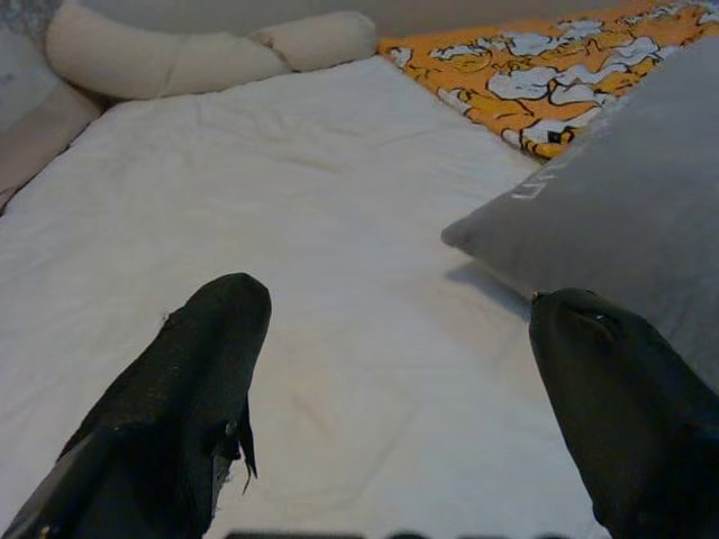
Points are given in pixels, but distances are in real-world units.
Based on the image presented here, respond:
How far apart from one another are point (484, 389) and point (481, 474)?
6.0cm

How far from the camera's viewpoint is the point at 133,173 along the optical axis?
2.310ft

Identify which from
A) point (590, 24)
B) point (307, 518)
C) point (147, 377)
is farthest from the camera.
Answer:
point (590, 24)

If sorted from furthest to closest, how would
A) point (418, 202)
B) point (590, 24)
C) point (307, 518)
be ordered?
point (590, 24), point (418, 202), point (307, 518)

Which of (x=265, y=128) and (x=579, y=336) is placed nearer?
(x=579, y=336)

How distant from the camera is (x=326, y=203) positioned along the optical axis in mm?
557

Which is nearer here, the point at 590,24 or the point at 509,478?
the point at 509,478

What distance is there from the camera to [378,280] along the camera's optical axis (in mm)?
425

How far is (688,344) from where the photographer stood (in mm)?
261

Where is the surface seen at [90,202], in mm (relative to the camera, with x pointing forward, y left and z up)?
(634, 375, 97)

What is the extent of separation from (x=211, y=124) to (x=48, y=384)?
0.599 m

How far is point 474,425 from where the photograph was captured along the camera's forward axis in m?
0.297

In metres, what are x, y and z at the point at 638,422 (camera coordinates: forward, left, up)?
(0.067, -0.040, -0.022)

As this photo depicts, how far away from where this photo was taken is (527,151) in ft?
1.963

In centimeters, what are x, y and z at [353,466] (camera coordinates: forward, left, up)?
(28.5, 0.5, -12.0)

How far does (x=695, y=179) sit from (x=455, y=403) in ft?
0.660

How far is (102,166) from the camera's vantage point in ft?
2.437

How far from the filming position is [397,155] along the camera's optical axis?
0.646m

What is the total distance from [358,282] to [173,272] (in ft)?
0.648

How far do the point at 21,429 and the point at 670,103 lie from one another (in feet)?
1.733

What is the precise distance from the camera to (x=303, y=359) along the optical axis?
356 mm

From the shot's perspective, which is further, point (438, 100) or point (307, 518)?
point (438, 100)

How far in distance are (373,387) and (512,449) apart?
10.0 centimetres
